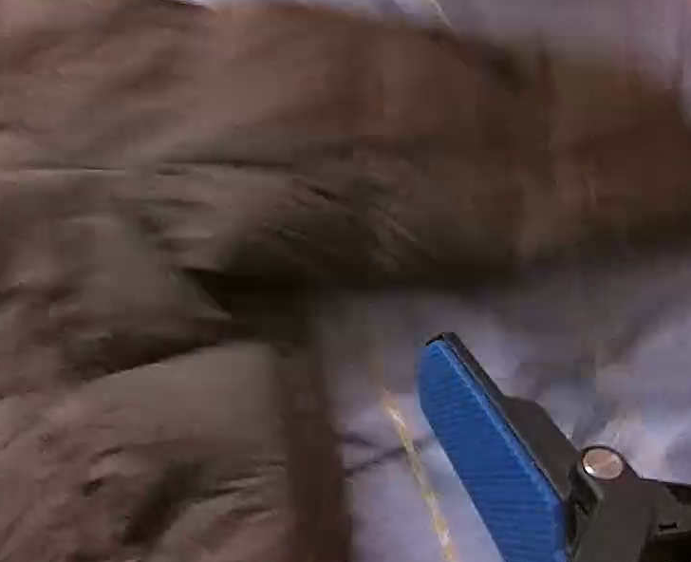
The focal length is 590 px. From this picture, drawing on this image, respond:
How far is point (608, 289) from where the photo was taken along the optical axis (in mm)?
349

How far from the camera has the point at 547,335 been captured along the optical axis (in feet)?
1.114

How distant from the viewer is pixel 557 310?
1.125 ft

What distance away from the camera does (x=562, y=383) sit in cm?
33.4

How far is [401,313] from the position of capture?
13.04 inches

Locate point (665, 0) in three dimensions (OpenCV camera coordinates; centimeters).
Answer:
(29.3, -21.3, 40.7)

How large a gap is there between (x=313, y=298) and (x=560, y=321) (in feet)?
0.500

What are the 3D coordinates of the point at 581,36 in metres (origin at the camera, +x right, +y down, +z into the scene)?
(0.189, -0.169, 0.390)

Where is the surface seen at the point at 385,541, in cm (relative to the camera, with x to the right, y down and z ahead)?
(3.0, 14.4, 30.4)

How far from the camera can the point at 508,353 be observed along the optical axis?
0.334 m

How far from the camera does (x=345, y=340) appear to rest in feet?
1.060

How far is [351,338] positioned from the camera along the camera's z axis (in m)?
0.324

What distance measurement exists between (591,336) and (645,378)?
0.051 m

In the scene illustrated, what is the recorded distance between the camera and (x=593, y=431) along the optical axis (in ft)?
1.082
